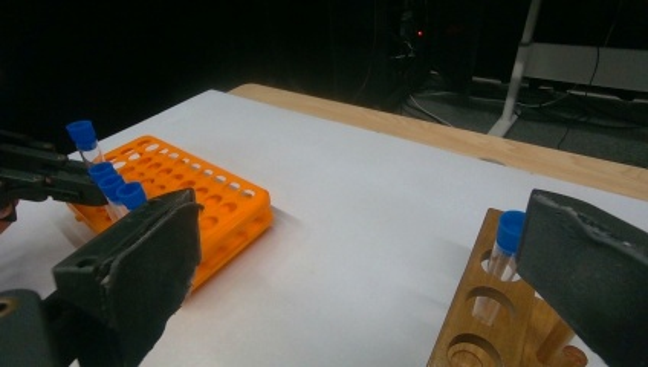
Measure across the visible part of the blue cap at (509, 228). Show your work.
Real size: about 2.0 cm
Edges: (505, 252), (513, 212)
Size in the image = sqrt((513 - 505)^2 + (252 - 212)^2) = 41 px
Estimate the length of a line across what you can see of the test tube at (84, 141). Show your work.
Real size: about 3.4 cm
Edges: (77, 120), (93, 163)
Size in the image = sqrt((93 - 77)^2 + (163 - 120)^2) = 46 px
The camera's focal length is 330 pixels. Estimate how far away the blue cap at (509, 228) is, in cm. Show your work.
Depth = focal length * real size / size in the image = 330 * 2.0 / 41 = 16.1 cm
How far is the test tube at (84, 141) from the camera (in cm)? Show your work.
Depth = focal length * real size / size in the image = 330 * 3.4 / 46 = 24.4 cm
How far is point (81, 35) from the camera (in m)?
0.937
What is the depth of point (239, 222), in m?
0.295
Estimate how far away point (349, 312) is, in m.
0.264
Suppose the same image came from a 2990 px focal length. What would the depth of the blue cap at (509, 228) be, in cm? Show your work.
Depth = focal length * real size / size in the image = 2990 * 2.0 / 41 = 145.9 cm
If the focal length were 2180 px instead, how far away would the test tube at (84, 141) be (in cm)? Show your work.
Depth = focal length * real size / size in the image = 2180 * 3.4 / 46 = 161.1 cm
